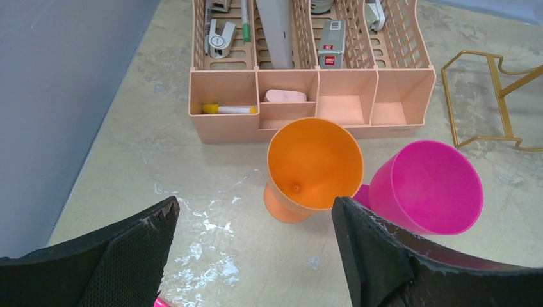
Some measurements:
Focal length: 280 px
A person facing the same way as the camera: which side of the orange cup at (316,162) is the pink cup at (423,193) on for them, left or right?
Right.
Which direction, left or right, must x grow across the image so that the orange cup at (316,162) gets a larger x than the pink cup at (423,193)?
Left.
